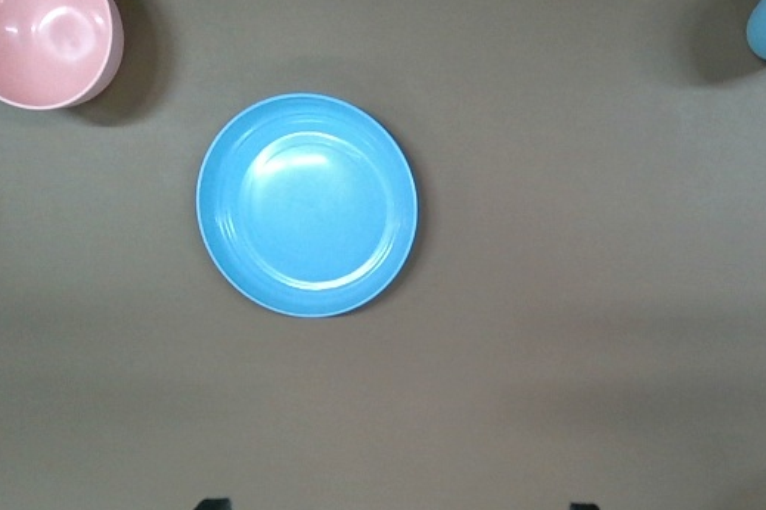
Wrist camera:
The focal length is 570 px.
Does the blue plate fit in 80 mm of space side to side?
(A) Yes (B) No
(B)

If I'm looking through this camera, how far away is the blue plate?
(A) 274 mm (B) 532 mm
(B)

